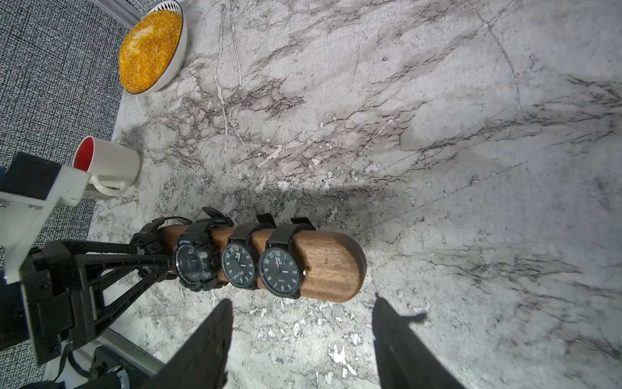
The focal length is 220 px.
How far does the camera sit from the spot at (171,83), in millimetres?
483
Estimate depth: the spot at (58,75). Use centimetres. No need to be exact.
53
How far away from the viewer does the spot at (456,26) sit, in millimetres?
243
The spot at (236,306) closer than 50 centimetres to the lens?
yep
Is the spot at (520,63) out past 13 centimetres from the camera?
yep
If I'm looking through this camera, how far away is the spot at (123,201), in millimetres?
485
